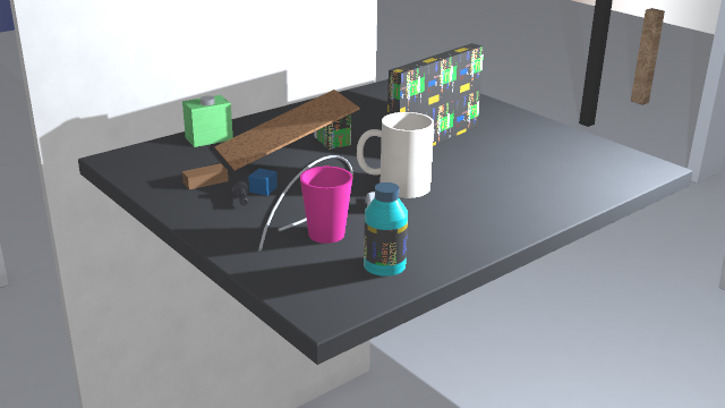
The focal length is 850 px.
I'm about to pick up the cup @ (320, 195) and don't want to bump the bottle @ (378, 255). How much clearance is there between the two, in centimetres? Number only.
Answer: 5.0
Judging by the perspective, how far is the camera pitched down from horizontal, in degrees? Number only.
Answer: 27
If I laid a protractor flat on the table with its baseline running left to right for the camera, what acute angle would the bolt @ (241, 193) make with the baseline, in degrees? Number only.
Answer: 76
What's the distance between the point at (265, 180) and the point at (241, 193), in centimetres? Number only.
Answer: 4.2
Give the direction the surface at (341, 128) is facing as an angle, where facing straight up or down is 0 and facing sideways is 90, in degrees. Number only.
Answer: 90
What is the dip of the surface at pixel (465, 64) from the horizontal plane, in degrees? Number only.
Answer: 90
